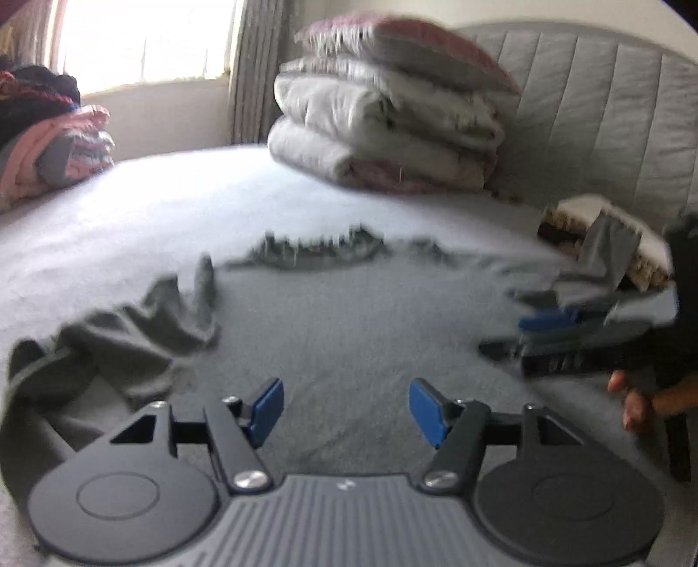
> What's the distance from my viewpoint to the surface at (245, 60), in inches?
66.9
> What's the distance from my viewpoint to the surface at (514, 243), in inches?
19.3
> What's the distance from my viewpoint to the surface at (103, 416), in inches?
5.9
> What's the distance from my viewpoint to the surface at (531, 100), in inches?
27.9
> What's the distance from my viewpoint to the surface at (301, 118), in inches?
32.4
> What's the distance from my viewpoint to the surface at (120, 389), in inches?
6.7
